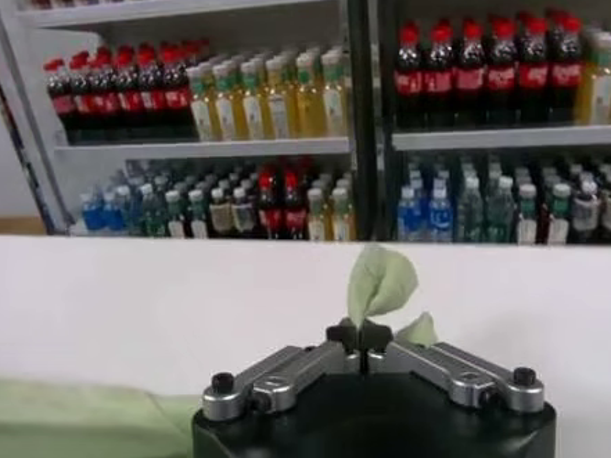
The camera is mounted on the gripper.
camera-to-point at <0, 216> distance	2.49 m
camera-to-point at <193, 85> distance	1.24 m
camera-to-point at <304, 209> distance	1.29 m
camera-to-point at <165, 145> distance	1.28 m
